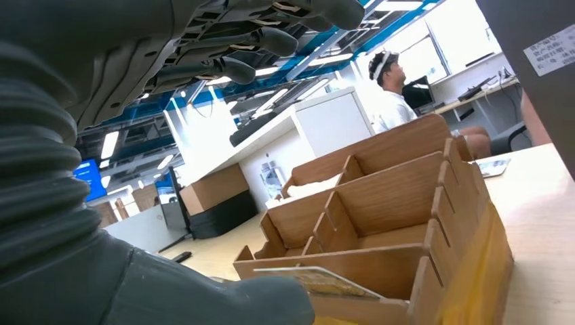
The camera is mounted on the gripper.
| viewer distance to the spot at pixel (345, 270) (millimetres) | 200 |
